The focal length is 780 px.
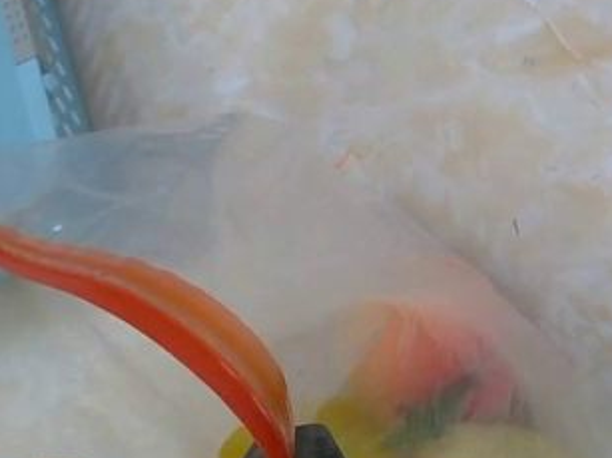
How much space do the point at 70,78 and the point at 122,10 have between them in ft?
0.17

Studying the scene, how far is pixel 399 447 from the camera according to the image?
333 millimetres

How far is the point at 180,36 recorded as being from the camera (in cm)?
43.8

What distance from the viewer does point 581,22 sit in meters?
0.39

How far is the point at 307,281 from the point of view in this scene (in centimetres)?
38.3

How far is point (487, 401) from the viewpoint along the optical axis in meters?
0.34

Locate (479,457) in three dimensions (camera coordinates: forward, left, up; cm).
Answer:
(33.5, -7.7, -10.1)

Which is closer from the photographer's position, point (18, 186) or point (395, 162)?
point (395, 162)

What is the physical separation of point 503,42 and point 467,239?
101mm

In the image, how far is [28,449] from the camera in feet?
1.31

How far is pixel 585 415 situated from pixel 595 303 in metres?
0.05

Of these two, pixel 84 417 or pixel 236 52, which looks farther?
pixel 236 52

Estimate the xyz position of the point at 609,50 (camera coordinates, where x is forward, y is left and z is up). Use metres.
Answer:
(0.386, -0.146, 0.085)

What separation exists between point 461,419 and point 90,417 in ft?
0.62

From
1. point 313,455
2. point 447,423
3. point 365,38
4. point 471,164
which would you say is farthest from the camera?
point 365,38

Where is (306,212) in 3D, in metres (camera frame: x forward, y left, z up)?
(0.396, 0.000, 0.008)

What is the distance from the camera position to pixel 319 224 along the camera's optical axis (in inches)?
15.46

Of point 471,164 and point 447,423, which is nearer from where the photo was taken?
point 447,423

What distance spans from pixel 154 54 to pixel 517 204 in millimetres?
210

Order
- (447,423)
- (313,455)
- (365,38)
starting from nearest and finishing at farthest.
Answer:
(313,455) < (447,423) < (365,38)

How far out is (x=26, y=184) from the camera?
16.66 inches

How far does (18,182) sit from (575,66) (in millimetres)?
291

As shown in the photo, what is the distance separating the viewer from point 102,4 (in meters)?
0.45
